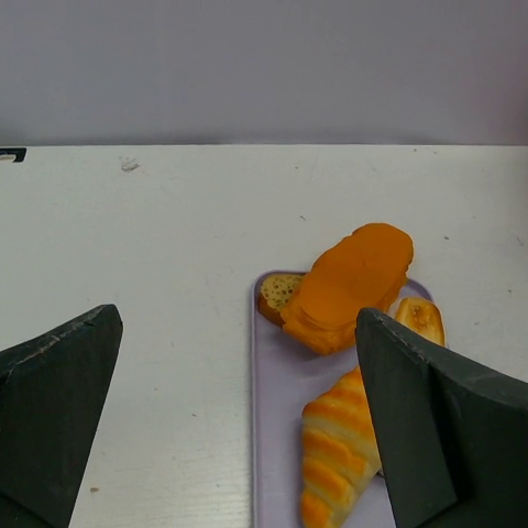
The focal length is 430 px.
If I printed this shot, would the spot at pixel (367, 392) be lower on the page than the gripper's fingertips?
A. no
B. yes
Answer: B. yes
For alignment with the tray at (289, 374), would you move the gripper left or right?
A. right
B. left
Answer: A. right
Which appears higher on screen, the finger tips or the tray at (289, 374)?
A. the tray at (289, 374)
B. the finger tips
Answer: B. the finger tips
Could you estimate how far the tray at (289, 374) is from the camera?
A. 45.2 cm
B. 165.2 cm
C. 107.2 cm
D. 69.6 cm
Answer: A. 45.2 cm
